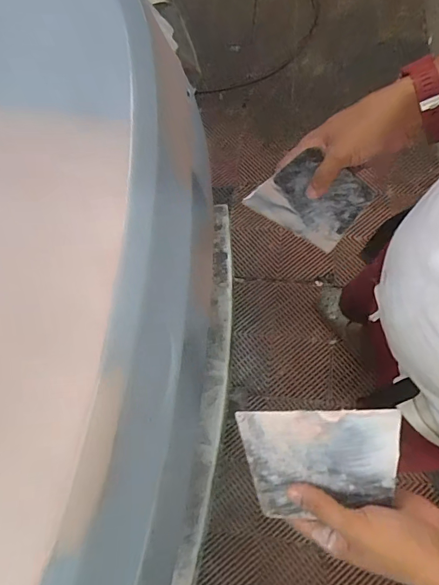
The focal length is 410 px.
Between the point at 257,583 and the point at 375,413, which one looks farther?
the point at 257,583

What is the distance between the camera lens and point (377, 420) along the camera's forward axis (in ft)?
1.169

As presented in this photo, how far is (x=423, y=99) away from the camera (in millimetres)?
374

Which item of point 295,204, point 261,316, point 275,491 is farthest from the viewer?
point 261,316

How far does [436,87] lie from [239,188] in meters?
1.300

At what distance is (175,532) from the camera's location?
0.815 metres

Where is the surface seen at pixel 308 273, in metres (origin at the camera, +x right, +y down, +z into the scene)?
(0.322, -0.070, 1.470)

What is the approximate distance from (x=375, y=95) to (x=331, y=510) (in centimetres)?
38.4

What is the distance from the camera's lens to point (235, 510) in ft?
4.056

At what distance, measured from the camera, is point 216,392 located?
90.9cm

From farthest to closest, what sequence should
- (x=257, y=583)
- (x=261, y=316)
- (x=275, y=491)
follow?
(x=261, y=316)
(x=257, y=583)
(x=275, y=491)

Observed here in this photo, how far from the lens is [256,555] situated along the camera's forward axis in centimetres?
121.6

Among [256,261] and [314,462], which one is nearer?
[314,462]

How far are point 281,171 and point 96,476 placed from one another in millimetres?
348

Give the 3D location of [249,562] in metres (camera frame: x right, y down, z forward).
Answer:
(0.088, 0.787, 1.210)

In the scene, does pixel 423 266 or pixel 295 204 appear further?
pixel 295 204

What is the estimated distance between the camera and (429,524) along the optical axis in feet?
1.117

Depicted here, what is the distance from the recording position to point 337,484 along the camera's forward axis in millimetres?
370

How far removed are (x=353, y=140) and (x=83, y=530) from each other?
0.421 m

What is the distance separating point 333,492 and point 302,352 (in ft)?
3.404

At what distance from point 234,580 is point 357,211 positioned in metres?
1.167

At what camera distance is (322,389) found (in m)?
1.336

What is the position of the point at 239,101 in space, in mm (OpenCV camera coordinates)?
(89, -834, 1784)
